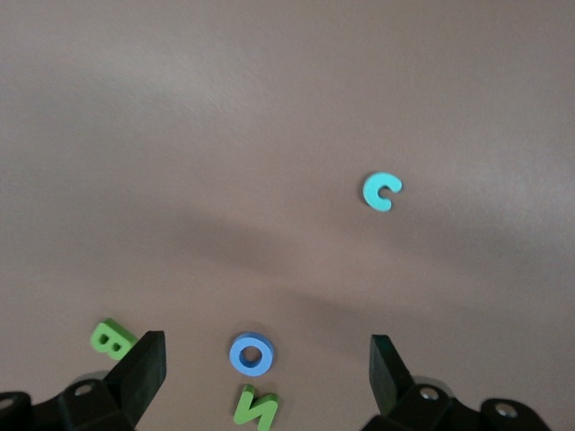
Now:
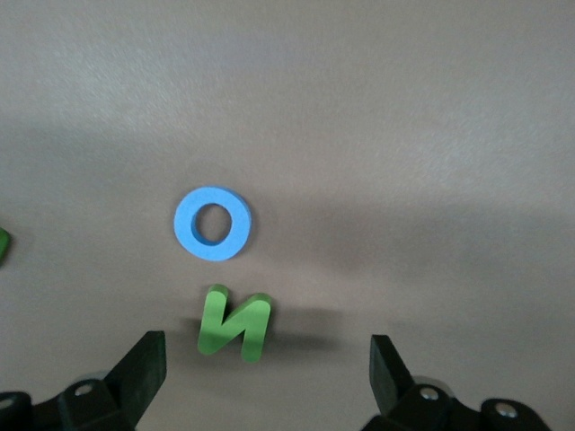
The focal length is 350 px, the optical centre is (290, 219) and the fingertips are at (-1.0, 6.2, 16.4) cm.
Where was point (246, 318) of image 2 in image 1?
[263, 408]
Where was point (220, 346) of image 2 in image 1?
[246, 421]
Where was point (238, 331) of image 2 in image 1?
[257, 415]
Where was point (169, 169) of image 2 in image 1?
[226, 315]
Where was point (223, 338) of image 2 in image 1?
[248, 417]
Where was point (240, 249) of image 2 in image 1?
[265, 370]
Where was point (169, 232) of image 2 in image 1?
[226, 358]
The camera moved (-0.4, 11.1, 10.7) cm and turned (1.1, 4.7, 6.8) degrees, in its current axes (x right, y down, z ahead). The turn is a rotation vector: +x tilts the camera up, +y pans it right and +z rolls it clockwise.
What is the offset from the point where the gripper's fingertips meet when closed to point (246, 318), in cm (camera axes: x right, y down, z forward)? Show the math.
Match in image 1: (263, 408)
Lens distortion: small
Corrected for the turn = (263, 408) rotated by (-1.1, -4.7, -6.8) degrees = (257, 422)
Shift in y = 422 - 318 = 104 px
Pixels from centre = 422 - 219 = 203 px
Depth = (focal length * move down - pixels from centre * move ahead) / shift = (350 * 11.1 - 203 * 10.7) / 104 = (3885 - 2172.1) / 104 = 1712.9 / 104 = 16.5 cm
Right of the camera = (x - centre x) * depth / focal length = (246 - 290) * 16.5 / 350 = -2.1 cm
Down from the camera = (y - centre y) * depth / focal length = (318 - 219) * 16.5 / 350 = 4.7 cm
From the fingertips = (right, down, depth) - fingertips = (-2.1, 4.7, 16.5) - (-1.0, 6.2, 16.4) = (-1.1, -1.5, 0.1) cm
Between the fingers? maybe
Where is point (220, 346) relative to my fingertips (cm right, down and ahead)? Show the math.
Match in image 1: (246, 421)
Lens distortion: small
Corrected for the turn = (246, 421) rotated by (-1.1, -4.7, -6.8) degrees = (241, 438)
Shift in y = 438 - 346 = 92 px
Pixels from centre = 438 - 219 = 219 px
Depth = (focal length * move down - pixels from centre * move ahead) / shift = (350 * 11.1 - 219 * 10.7) / 92 = (3885 - 2343.3) / 92 = 1541.7 / 92 = 16.8 cm
Right of the camera = (x - centre x) * depth / focal length = (220 - 290) * 16.8 / 350 = -3.4 cm
Down from the camera = (y - centre y) * depth / focal length = (346 - 219) * 16.8 / 350 = 6.1 cm
From the fingertips = (right, down, depth) - fingertips = (-3.4, 6.1, 16.8) - (-1.0, 6.2, 16.4) = (-2.4, -0.1, 0.4) cm
Between the fingers? maybe
